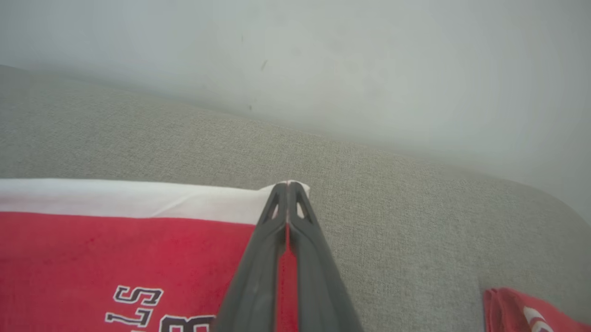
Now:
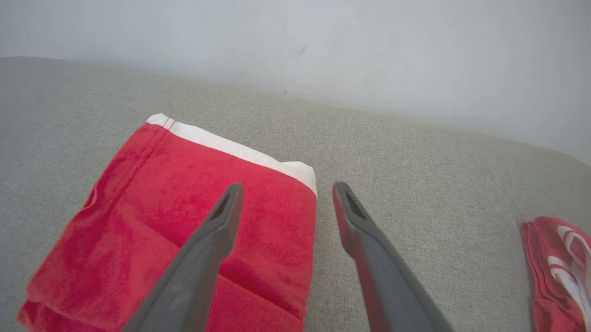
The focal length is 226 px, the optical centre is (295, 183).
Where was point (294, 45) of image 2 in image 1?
[253, 59]
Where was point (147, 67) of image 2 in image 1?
[101, 74]
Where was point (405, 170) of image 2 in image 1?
[353, 217]
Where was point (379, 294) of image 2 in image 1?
on the gripper
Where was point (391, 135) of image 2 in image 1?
[344, 170]
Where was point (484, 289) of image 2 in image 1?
out of view
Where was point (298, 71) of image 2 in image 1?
[259, 87]
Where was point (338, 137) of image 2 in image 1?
[281, 171]
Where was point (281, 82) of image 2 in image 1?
[243, 97]
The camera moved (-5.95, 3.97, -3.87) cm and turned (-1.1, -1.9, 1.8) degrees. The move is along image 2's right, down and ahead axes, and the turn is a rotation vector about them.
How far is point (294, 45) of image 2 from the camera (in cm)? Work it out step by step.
Match in image 1: (253, 59)
Lens distortion: small
With the camera's turn undone = (253, 59) rotated by (1.1, 1.9, -1.8) degrees = (256, 55)
Parallax in x = 256 − 294 = -38 px
Pixels from centre = 256 − 295 = -39 px
Depth = (focal length × move right − pixels from centre × move ahead) / parallax = (226 × (-5.95) − (-39) × (-3.87)) / (-38) = (-1344.7 − 150.93) / (-38) = -1495.63 / (-38) = 39.4 cm
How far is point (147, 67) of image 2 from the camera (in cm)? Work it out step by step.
Match in image 1: (101, 74)
Lens distortion: too large to triangulate
Depth by eye ≈ 49.3 cm
